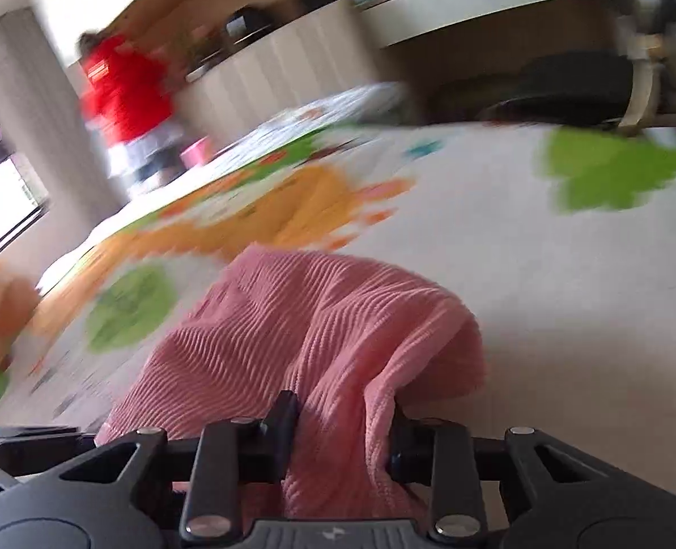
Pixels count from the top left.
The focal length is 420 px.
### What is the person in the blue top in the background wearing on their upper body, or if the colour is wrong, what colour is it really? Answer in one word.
Red

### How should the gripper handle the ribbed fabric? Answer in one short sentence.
Pinch it gently and lift it slowly so that it doesn't snag or stretch.

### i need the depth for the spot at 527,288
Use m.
0.22

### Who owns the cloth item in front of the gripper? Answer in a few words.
Can't tell from the photo.

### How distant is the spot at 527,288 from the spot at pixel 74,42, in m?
2.32

